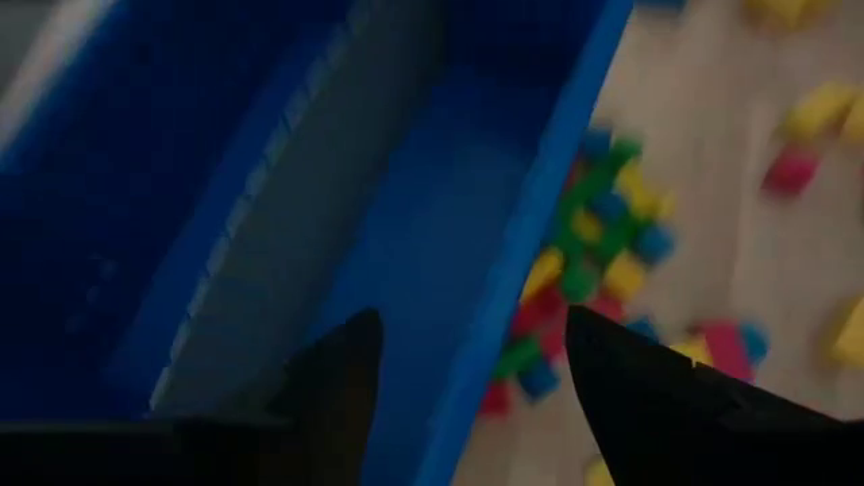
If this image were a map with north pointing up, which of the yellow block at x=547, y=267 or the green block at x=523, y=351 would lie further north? the yellow block
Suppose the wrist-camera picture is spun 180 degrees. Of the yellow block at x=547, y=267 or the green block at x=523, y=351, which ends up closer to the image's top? the green block
